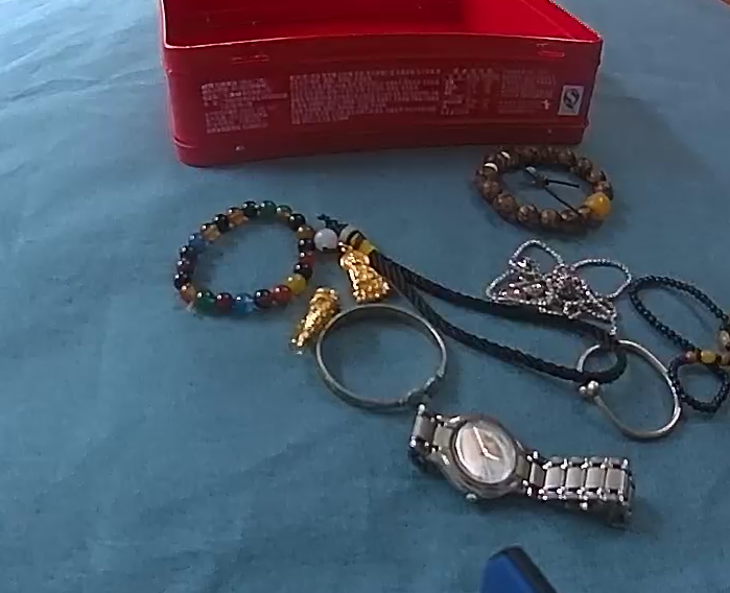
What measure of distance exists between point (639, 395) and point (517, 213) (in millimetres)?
107

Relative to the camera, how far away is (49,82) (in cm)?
41.1

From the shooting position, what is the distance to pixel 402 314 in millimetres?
256

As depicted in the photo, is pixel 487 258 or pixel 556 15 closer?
pixel 487 258

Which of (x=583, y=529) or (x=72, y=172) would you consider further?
(x=72, y=172)

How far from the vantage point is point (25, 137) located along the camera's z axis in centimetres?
34.8

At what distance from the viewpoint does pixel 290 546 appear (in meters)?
0.182

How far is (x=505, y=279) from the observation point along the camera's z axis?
10.95 inches

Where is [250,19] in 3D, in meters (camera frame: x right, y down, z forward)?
(-0.083, -0.229, 0.487)

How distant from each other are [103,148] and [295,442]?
8.72 inches

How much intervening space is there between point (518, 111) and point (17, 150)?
0.960 feet

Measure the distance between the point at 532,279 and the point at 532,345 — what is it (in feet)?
0.124

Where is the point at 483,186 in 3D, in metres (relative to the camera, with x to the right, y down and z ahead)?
(0.060, -0.055, 0.315)

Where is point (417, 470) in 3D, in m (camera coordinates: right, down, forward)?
(0.018, 0.056, 0.207)

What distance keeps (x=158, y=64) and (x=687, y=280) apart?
0.369m

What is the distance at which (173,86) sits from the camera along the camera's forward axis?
0.299 m

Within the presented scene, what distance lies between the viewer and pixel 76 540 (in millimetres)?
173

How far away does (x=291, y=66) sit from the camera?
0.993ft

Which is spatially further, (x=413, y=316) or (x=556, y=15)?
(x=556, y=15)

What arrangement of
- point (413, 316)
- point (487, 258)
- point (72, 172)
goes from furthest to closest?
point (72, 172), point (487, 258), point (413, 316)

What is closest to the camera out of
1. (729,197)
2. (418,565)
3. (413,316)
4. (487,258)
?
(418,565)

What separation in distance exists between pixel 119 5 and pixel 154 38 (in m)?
0.122

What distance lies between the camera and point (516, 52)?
1.073 feet
